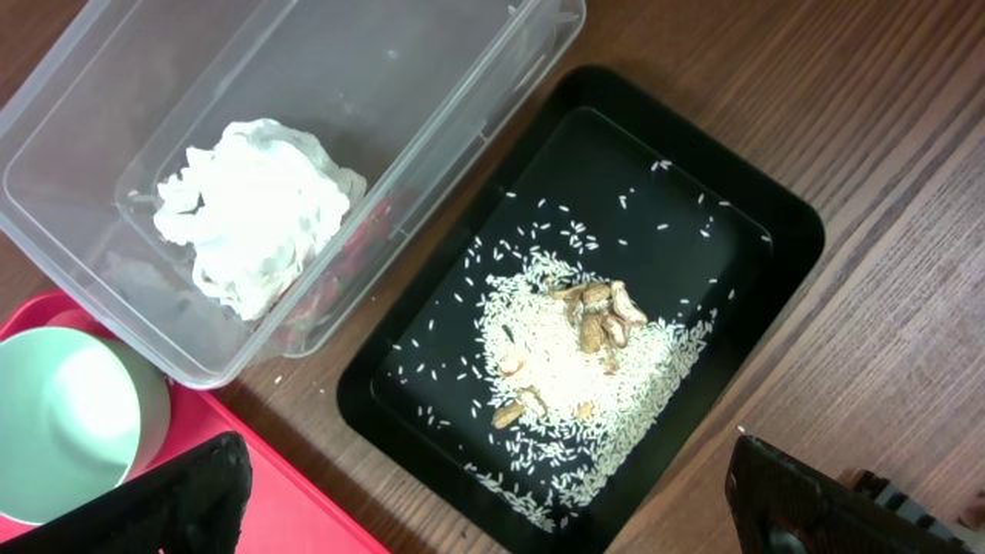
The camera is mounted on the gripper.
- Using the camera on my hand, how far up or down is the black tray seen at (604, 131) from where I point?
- 0.8 in up
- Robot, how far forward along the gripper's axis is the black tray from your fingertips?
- 10.9 in
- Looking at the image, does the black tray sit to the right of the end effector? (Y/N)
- Y
